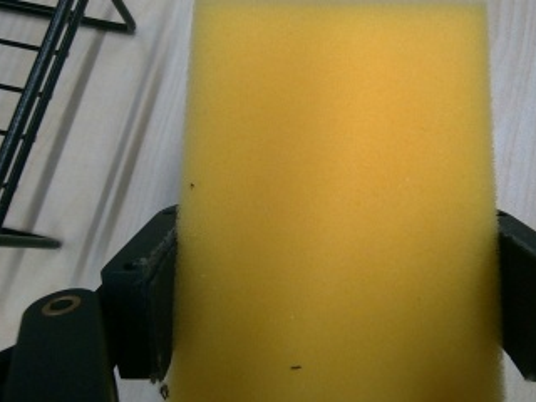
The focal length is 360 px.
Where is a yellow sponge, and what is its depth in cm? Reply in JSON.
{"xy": [337, 305], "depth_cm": 7.2}
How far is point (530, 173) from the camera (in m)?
0.161
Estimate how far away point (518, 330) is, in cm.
7.6
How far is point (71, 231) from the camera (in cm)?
15.6
